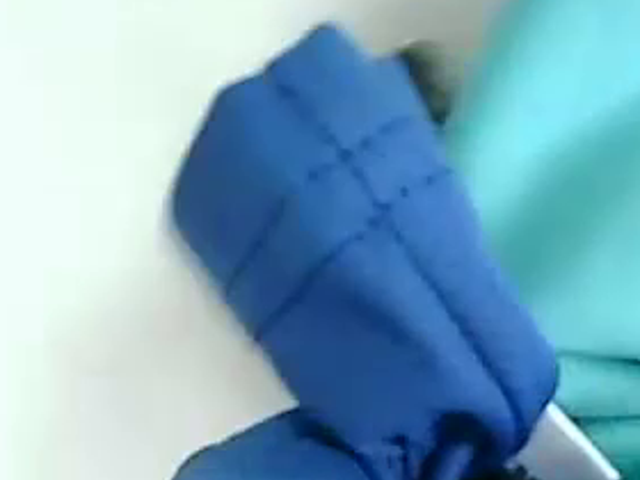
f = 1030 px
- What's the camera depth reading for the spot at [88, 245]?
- ~11.6in
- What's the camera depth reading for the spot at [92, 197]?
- ~11.6in
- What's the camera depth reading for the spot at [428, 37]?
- ~10.4in
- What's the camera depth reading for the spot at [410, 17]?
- ~10.4in
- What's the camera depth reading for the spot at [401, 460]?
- ~4.7in
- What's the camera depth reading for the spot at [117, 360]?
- ~11.4in
